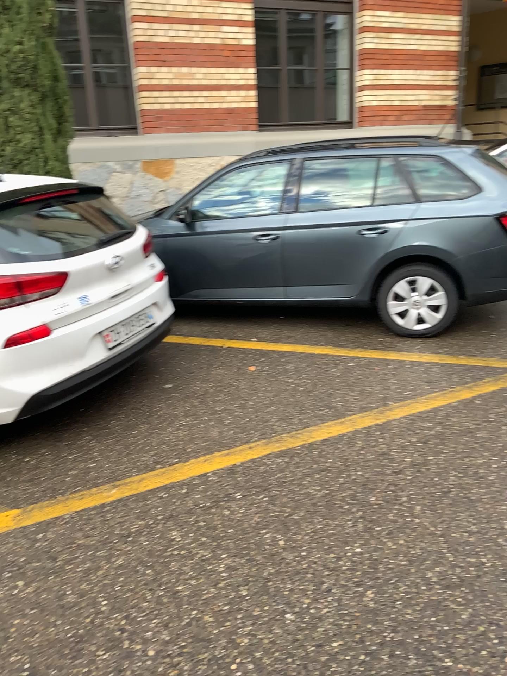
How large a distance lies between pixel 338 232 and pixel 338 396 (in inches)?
57.8

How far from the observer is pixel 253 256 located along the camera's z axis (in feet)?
14.9

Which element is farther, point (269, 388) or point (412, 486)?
point (269, 388)

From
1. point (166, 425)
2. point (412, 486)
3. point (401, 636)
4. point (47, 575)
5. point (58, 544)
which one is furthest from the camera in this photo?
point (166, 425)

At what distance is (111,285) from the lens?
328 centimetres

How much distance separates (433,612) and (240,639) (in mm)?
658

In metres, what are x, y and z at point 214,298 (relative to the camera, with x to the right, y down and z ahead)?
(-0.33, -0.28, 4.87)

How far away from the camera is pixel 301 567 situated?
7.04ft

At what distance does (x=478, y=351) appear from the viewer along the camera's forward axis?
400 centimetres

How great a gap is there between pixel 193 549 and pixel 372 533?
0.73 m

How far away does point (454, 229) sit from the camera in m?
4.14

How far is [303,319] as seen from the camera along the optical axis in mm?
4848

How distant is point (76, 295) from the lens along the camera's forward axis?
3072 mm

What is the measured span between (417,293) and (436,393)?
1056mm

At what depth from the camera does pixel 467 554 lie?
2148 mm

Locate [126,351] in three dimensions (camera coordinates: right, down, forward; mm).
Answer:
(-760, 125, 3398)

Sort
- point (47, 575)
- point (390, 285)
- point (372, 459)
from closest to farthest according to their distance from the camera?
1. point (47, 575)
2. point (372, 459)
3. point (390, 285)

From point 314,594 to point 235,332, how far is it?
2.85 metres

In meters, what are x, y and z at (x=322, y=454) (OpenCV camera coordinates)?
(0.36, 0.64, 2.90)

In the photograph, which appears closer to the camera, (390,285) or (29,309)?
(29,309)

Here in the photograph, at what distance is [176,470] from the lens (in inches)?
111

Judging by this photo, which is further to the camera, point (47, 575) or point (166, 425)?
point (166, 425)

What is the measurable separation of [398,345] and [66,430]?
2.42m
